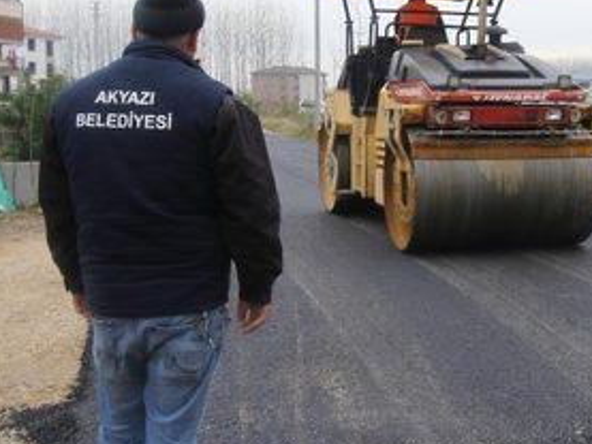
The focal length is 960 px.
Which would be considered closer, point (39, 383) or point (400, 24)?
point (39, 383)

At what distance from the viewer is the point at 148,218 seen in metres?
3.03

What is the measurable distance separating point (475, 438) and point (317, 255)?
4520 millimetres

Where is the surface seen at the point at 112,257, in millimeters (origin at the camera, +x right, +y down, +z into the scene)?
(-556, 107, 3081)

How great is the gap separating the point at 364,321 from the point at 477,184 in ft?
6.77

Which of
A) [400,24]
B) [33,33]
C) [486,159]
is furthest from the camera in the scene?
[33,33]

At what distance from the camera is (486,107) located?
7777mm

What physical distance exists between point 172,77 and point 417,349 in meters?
2.97

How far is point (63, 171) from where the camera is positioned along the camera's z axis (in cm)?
322

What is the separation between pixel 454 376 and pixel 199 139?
2.54m

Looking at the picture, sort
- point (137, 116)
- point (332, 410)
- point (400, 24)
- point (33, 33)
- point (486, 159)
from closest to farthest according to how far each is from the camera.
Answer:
point (137, 116) < point (332, 410) < point (486, 159) < point (400, 24) < point (33, 33)

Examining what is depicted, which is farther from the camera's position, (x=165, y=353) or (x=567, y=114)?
(x=567, y=114)

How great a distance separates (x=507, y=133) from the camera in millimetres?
7826

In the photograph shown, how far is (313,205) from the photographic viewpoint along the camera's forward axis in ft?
41.2

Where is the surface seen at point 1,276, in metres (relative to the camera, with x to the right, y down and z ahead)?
(-2.41, 0.44, 8.45)

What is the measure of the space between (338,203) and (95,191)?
8212 mm

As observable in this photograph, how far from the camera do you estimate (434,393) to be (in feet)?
15.6

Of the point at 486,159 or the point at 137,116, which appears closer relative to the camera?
the point at 137,116

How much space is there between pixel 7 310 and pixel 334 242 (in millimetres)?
3211

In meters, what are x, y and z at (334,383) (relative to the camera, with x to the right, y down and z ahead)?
(0.20, 0.83, 4.99)

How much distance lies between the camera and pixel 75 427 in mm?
4571

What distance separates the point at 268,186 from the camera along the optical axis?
3028 mm

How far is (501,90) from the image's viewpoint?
7.89 meters
